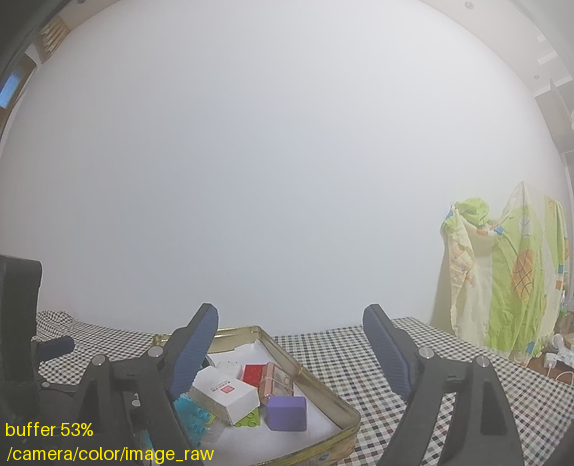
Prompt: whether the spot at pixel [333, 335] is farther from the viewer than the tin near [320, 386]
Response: Yes.

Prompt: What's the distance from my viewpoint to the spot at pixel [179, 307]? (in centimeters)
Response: 42.4 centimetres.

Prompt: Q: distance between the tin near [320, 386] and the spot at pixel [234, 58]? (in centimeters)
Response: 67.0 centimetres.

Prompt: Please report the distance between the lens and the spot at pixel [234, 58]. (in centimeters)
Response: 39.2 centimetres.

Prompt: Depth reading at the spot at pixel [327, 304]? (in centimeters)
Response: 47.4 centimetres.

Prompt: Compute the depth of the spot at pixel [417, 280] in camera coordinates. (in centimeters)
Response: 51.4 centimetres.

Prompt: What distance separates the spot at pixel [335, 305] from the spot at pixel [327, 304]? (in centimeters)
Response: 2.1 centimetres.

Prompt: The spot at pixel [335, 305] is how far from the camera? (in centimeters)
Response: 47.7 centimetres.

